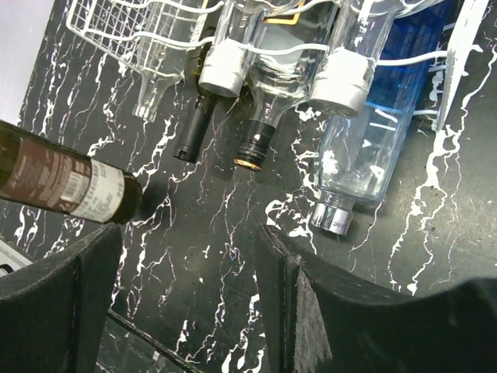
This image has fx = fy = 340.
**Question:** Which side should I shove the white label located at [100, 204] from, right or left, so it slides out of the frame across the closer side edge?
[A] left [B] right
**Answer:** B

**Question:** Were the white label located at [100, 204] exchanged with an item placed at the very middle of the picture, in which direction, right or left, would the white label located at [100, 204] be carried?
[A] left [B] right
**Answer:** B

